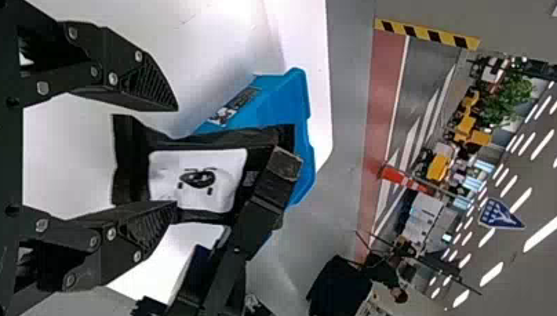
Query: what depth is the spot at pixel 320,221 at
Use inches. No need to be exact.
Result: The camera is 141 in from the spot at pixel 320,221.
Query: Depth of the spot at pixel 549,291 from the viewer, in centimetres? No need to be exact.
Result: Roughly 458 cm from the viewpoint.
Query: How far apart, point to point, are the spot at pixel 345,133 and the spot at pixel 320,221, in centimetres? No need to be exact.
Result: About 116 cm apart.
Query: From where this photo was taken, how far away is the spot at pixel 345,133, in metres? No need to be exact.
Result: Maybe 3.05 m.
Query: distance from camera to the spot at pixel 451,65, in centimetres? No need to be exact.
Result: Roughly 579 cm from the viewpoint.
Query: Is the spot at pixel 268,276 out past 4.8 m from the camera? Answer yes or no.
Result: no
